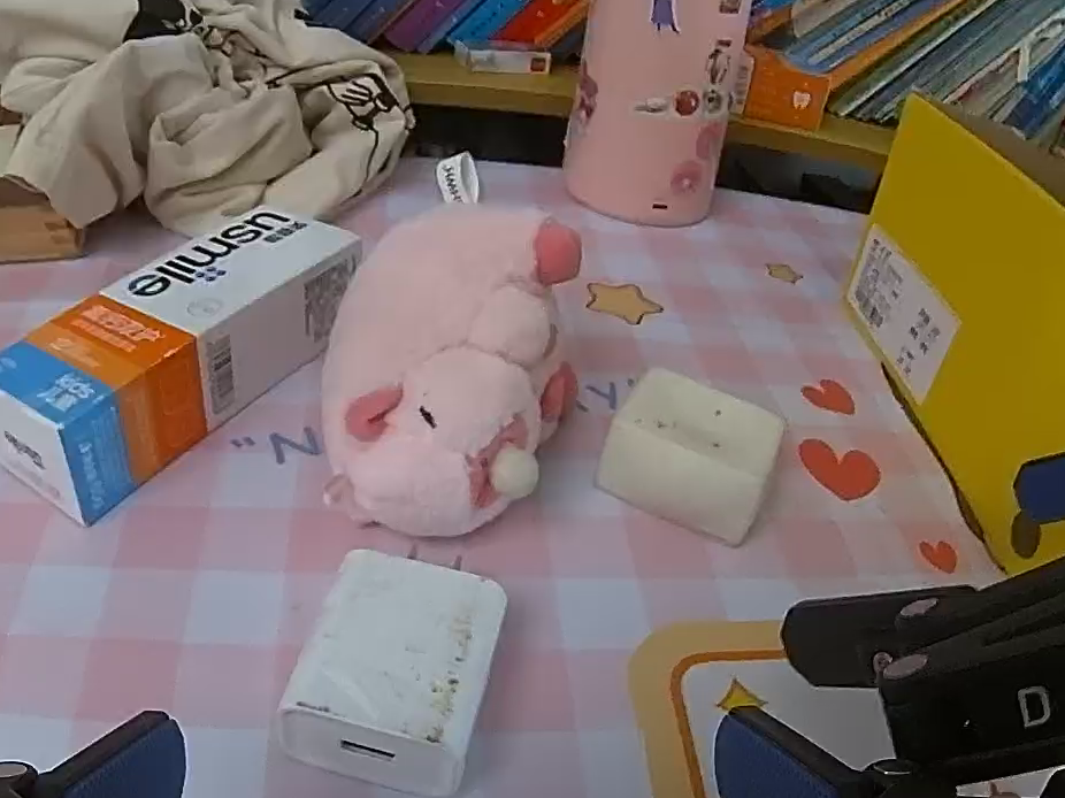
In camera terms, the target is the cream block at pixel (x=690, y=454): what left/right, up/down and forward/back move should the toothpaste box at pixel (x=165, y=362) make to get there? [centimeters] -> right by 16.1, down by 2.8, forward by 0.5
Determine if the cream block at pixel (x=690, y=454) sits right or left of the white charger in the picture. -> right
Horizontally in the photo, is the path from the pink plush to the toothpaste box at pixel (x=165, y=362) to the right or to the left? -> left
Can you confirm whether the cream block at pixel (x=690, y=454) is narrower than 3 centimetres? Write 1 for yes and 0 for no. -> 0
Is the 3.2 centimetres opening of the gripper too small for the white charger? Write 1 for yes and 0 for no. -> 1
